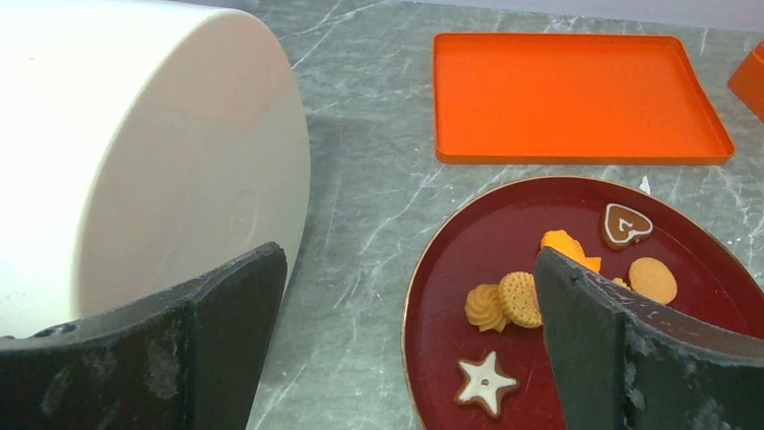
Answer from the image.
Q1. With respect to the image's vertical axis, is the white cylinder displaced down or up from the star?
A1. up

Q2. Is the white cylinder to the right of the dark red plate near (x=483, y=246) or to the left of it, in the image?
A2. left

Q3. If a person carried the star to the white cylinder, would they be moving it farther from the camera or closer to the camera?
A3. closer

Q4. Can you tell me if the white cylinder is right or left of the star in this shot?
A4. left

Q5. On screen, must the dark red plate near (x=483, y=246) move down or up to reach the white cylinder?
A5. up

Q6. The dark red plate near (x=483, y=246) stays put while the white cylinder is moved to it. Is that move closer to the camera or farther from the camera?
A6. farther

